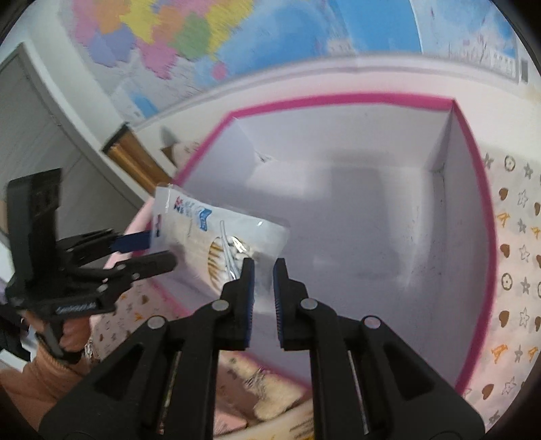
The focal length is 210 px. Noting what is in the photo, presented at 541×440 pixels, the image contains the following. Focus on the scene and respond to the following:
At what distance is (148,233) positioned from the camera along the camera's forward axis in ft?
0.643

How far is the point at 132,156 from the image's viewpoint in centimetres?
36.7

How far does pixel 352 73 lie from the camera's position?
179 millimetres

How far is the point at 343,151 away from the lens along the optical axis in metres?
0.246

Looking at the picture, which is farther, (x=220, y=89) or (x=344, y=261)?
(x=220, y=89)

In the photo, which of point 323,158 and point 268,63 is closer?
point 268,63

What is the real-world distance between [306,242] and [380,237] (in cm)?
8.2

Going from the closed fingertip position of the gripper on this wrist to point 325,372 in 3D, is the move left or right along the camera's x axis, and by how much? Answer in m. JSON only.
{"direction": "right", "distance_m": 0.017}

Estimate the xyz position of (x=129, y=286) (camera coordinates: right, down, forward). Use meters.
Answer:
(-0.097, 0.054, 0.122)

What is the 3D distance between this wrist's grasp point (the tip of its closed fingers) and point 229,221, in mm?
41

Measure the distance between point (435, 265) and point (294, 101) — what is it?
0.233 meters

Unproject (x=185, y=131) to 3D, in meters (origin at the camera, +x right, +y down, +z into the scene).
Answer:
(-0.184, -0.194, 0.448)

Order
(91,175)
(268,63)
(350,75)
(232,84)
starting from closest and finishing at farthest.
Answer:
(350,75) < (268,63) < (232,84) < (91,175)

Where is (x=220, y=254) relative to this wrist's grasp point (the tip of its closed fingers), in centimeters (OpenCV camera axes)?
(-3.1, -0.7, 1.4)

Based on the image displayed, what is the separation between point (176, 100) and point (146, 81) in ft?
0.337

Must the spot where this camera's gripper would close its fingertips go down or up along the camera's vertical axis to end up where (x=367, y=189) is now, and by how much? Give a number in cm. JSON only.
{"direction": "up", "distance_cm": 6.4}

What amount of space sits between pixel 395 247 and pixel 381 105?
143 mm

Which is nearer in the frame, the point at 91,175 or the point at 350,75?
the point at 350,75

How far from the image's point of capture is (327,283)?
7.42 inches

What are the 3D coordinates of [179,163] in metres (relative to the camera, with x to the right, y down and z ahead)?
(-0.212, -0.125, 0.490)

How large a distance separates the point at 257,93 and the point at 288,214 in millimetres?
181

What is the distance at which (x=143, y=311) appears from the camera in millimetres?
269

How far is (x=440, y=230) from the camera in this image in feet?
0.507

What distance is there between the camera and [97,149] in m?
0.984

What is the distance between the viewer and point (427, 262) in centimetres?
14.9

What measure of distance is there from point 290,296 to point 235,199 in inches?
9.51

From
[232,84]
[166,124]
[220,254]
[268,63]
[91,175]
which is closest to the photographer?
[220,254]
